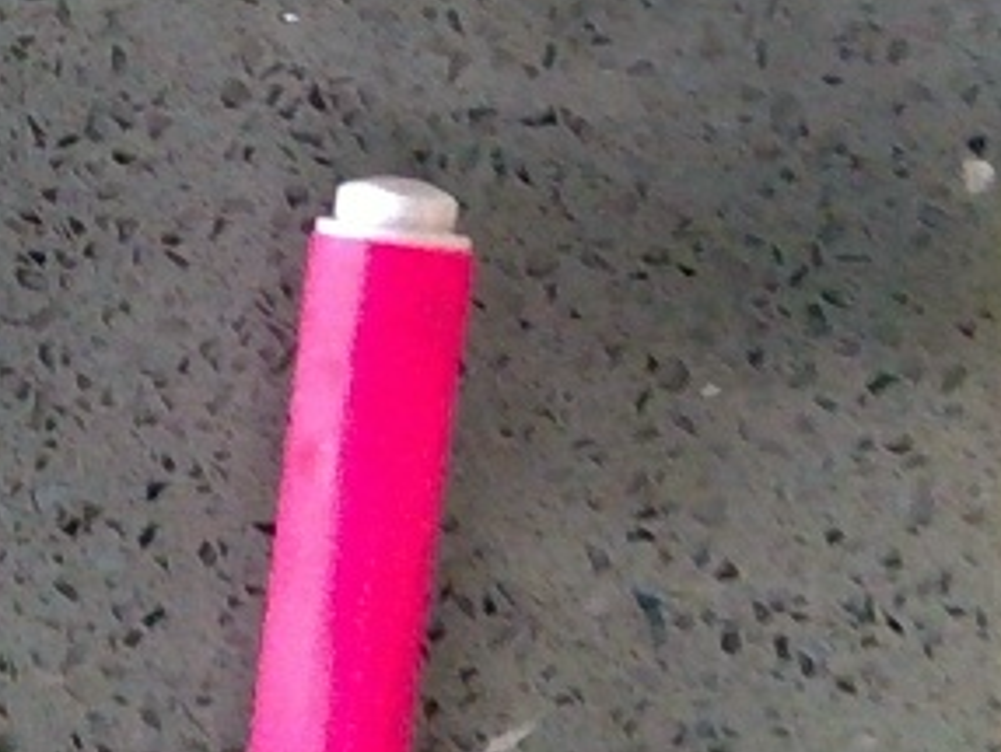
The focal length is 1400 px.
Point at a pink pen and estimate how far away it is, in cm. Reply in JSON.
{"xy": [386, 274], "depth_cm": 12.8}
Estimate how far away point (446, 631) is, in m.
0.14
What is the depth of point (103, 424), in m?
0.14
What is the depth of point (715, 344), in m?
0.14
